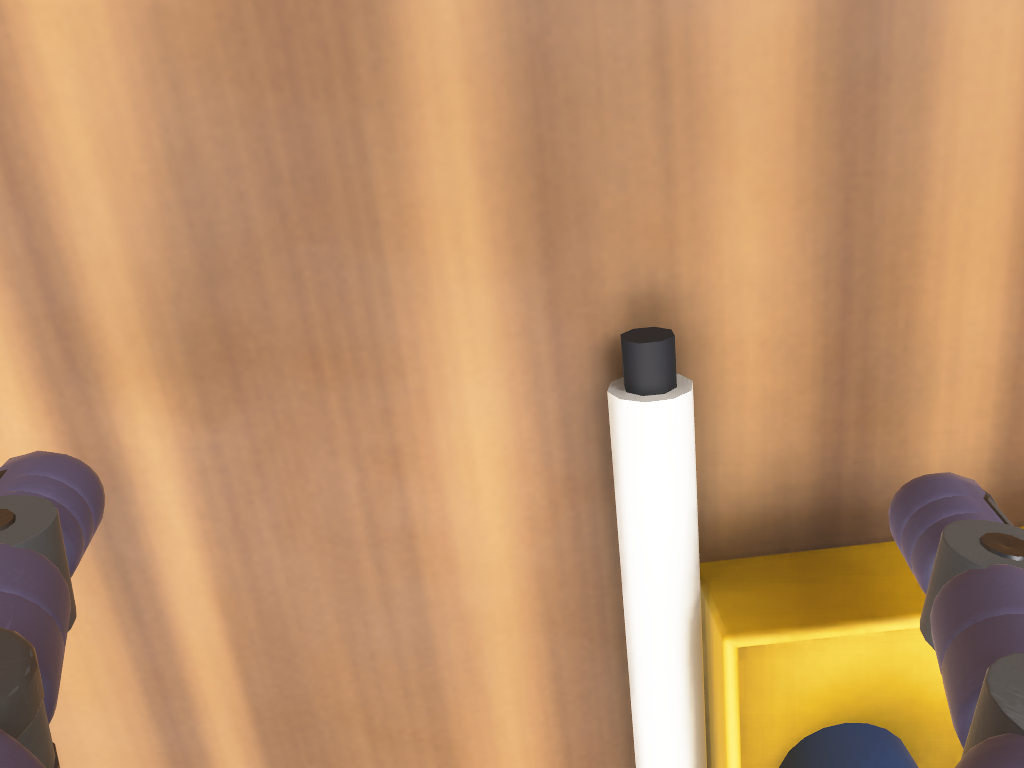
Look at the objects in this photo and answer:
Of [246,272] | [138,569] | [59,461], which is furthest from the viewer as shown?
[138,569]

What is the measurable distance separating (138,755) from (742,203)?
0.181 metres

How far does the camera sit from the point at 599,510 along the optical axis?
0.544ft

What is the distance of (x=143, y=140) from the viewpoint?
5.47 inches

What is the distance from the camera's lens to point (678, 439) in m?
0.144

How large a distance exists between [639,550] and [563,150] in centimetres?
7.6

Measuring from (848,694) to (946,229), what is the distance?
0.104m

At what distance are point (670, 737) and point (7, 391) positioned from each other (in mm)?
151

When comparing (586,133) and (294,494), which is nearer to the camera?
(586,133)

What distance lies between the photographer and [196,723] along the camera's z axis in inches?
7.21

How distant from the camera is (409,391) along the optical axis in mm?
156

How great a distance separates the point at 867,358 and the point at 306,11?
0.121 metres

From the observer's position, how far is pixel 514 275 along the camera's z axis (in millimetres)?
148

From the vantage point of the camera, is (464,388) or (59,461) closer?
(59,461)

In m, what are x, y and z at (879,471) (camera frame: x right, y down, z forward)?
(0.076, 0.018, 0.164)

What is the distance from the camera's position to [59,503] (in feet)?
0.388

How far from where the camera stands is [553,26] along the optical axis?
134 mm

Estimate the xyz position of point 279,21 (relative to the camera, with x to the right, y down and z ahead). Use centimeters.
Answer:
(-3.9, -6.1, 13.3)

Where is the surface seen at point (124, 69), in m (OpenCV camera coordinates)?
(-0.066, -0.053, 0.135)

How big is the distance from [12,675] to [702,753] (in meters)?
0.140

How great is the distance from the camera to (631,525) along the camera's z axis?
5.98 inches

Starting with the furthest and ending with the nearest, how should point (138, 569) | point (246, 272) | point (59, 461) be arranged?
point (138, 569) > point (246, 272) > point (59, 461)

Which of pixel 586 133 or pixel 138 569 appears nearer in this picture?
pixel 586 133
